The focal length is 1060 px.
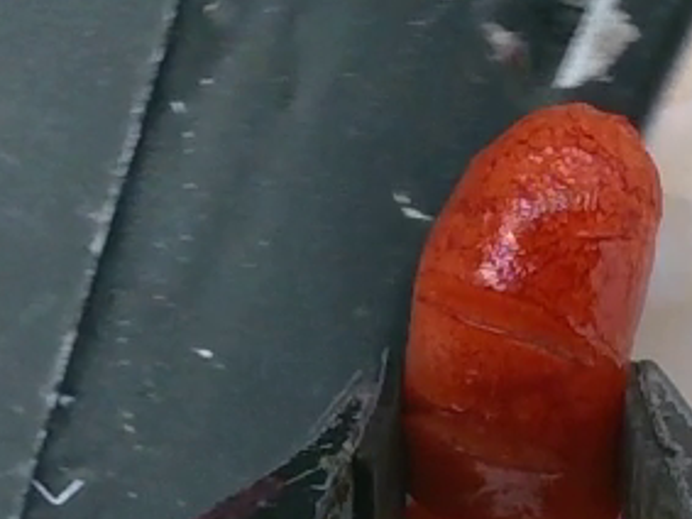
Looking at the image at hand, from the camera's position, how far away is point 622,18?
138 millimetres

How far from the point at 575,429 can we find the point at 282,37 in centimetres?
6.3

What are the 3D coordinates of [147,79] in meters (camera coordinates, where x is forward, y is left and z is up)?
(0.143, 0.025, 0.023)

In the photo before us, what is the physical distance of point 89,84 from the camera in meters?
0.144

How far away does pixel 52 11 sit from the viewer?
14.0cm

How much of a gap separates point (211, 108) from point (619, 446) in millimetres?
70

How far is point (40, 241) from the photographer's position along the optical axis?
0.500 ft

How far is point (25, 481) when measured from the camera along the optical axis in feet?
0.554

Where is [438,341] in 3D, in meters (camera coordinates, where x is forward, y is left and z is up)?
(0.126, -0.011, -0.010)

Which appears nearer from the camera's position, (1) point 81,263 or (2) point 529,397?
(2) point 529,397

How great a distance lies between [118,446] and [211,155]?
0.049 metres

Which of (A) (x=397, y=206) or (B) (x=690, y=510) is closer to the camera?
(B) (x=690, y=510)

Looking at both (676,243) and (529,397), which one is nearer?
(529,397)

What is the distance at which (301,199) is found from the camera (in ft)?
0.496

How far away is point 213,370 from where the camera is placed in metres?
0.162

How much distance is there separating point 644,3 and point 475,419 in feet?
0.196

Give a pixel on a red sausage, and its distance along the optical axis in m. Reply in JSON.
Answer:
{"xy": [526, 356], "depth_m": 0.122}

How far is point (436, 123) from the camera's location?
145 mm
